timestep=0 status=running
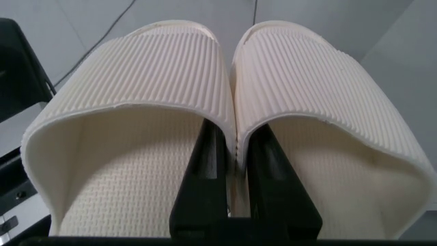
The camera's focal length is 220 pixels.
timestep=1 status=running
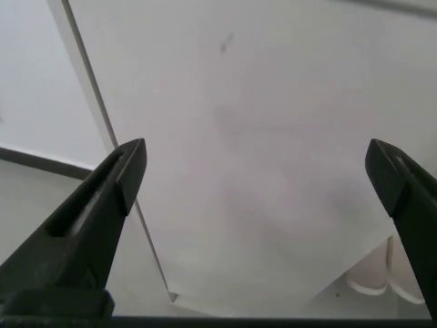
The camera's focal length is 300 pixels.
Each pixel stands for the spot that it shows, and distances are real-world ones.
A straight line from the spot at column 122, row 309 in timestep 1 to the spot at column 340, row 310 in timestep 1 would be 47.2 centimeters long.
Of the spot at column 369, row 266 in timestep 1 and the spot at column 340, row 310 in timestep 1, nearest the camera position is the spot at column 369, row 266 in timestep 1.
